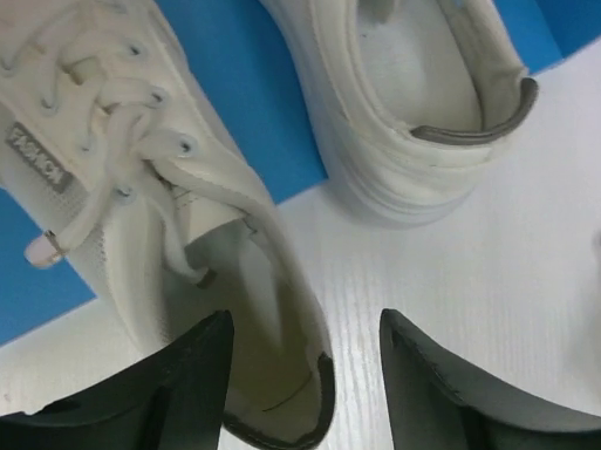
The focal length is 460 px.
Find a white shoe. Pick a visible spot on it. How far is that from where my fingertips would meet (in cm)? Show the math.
Where the fingertips would meet: pixel (304, 320), depth ≈ 14.9 cm
White shoe: pixel (418, 90), depth ≈ 19.2 cm
Ahead = object depth - fingertip depth = 19.2 - 14.9 = 4.3 cm
Right of the fingertips ≈ 4.9 cm
Down from the fingertips ≈ -9.1 cm
Straight-line distance = √(ahead² + right² + down²) = √(4.3² + 4.9² + (-9.1)²) = 11.2 cm
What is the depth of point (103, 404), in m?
0.072
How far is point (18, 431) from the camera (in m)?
0.043
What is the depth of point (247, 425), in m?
0.140
